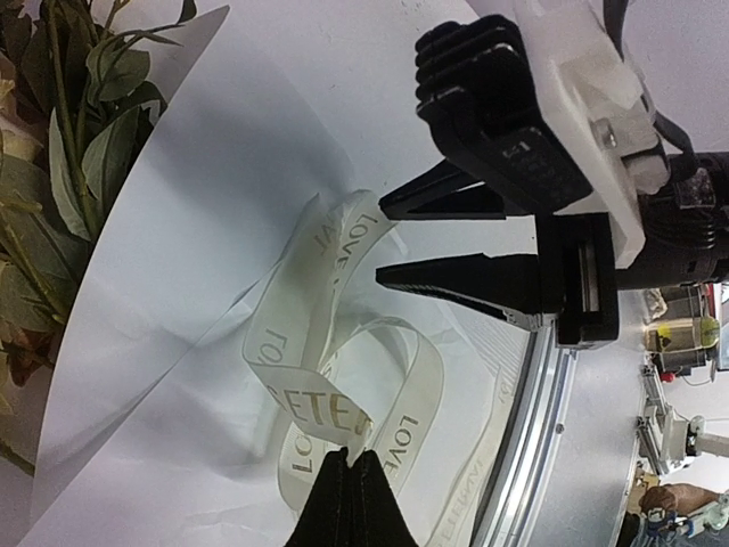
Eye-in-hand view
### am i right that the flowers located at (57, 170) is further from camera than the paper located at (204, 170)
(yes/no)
No

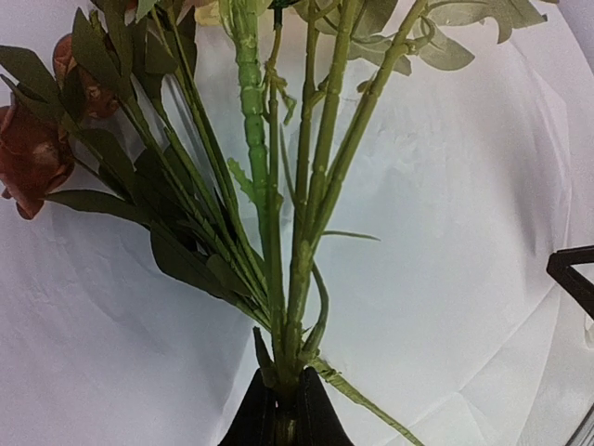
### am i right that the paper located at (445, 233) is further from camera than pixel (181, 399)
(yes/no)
Yes

